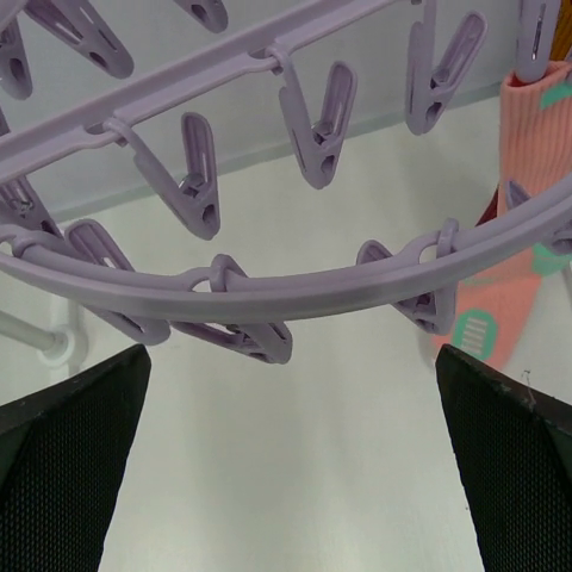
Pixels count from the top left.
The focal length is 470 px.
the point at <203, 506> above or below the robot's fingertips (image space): Below
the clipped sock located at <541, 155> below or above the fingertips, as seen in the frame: Above
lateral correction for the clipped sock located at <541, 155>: Right
